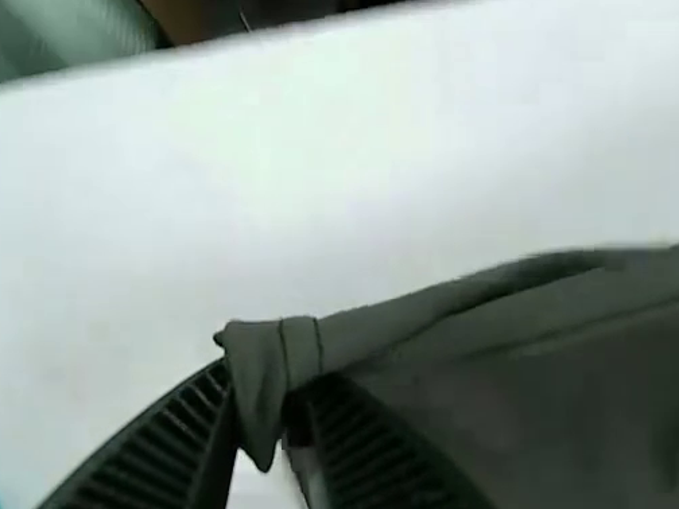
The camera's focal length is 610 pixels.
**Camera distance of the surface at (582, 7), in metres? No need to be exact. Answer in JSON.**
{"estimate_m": 0.29}

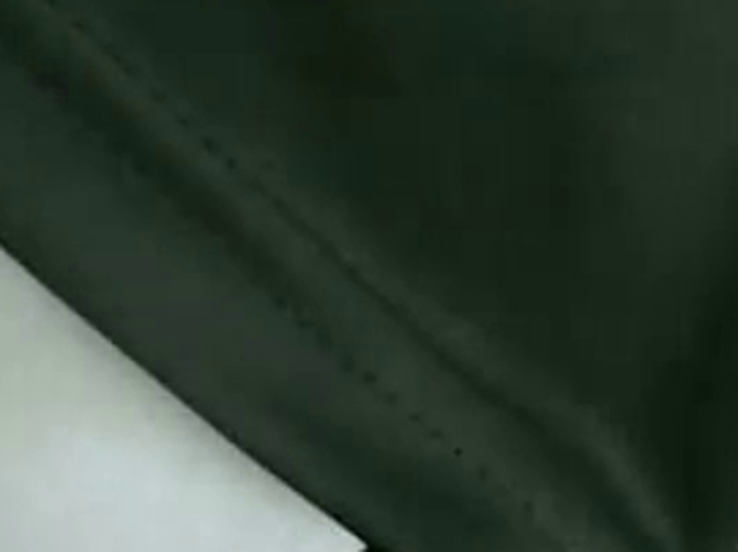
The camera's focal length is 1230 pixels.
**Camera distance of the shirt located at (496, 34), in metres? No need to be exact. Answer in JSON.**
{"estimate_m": 0.11}

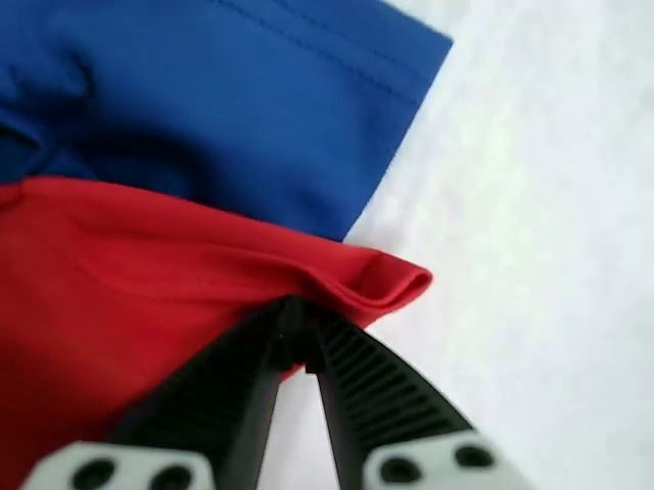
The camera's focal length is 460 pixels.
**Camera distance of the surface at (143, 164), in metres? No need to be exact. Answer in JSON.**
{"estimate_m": 0.12}

